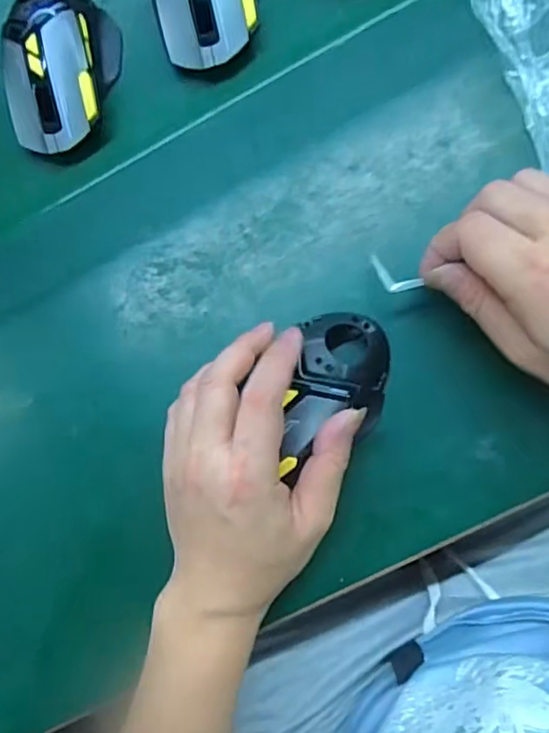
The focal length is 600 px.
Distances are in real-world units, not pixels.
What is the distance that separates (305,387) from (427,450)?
89 millimetres

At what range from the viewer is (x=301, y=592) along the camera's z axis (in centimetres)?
34.8

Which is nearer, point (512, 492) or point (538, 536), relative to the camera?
point (512, 492)

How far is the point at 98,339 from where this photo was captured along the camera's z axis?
386 mm

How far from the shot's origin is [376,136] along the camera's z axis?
0.383 metres

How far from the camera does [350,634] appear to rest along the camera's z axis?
0.448 metres

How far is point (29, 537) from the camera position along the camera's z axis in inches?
14.91

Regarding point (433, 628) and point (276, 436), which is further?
point (433, 628)

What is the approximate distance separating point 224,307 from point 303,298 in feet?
0.163

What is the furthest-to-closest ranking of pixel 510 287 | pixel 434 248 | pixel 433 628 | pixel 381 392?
pixel 433 628 → pixel 381 392 → pixel 434 248 → pixel 510 287

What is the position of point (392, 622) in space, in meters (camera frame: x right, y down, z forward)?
(0.088, 0.192, 0.444)

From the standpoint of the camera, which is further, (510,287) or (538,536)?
(538,536)

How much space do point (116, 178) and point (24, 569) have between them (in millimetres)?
262

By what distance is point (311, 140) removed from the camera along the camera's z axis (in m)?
0.389

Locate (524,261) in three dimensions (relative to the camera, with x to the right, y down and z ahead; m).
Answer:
(0.117, -0.048, 0.292)

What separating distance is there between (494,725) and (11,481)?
0.316 meters

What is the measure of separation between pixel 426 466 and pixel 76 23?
1.147 ft

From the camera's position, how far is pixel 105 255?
0.391m

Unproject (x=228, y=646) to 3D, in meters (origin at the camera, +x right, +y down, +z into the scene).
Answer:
(-0.024, 0.150, 0.312)

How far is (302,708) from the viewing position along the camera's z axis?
440mm

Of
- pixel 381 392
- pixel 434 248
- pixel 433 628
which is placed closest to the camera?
pixel 434 248

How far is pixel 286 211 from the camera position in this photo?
384 millimetres
